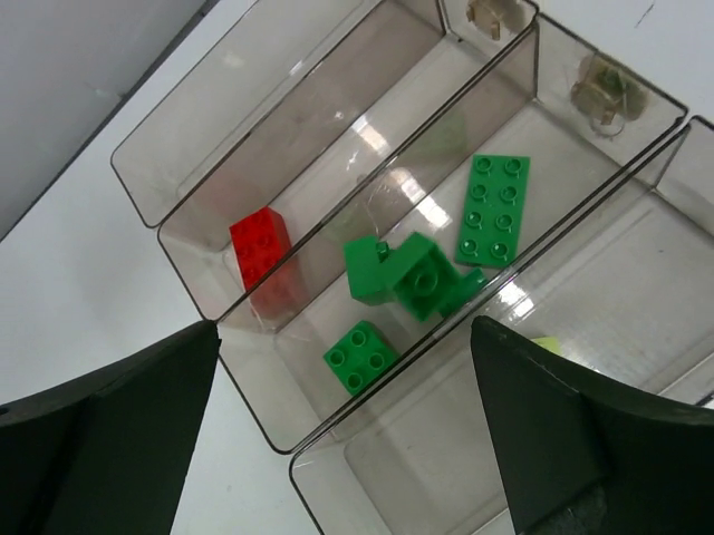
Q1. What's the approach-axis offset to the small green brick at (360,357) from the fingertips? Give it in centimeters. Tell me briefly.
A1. The axial distance from the jaws to the small green brick at (360,357) is 3.6 centimeters.

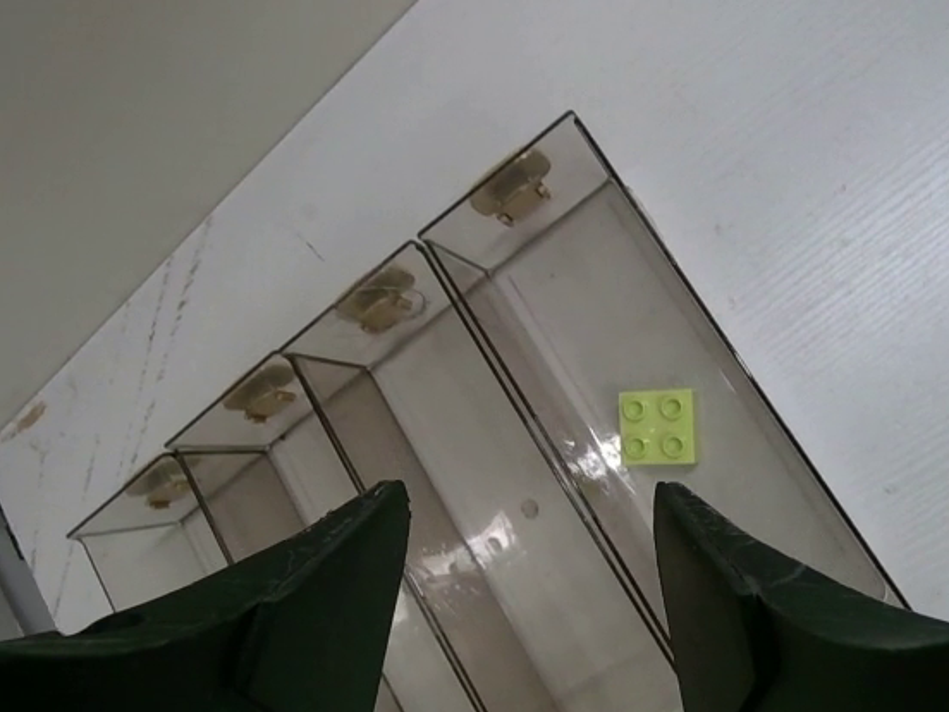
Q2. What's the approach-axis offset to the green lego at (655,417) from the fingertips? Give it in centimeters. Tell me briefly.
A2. The axial distance from the jaws to the green lego at (655,417) is 9.8 centimeters.

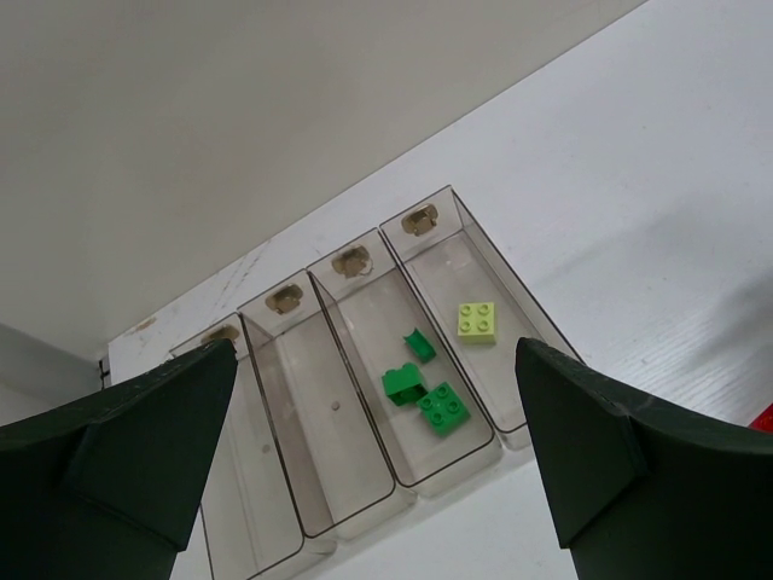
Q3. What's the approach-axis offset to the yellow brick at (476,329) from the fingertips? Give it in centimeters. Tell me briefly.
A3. The axial distance from the jaws to the yellow brick at (476,329) is 15.6 centimeters.

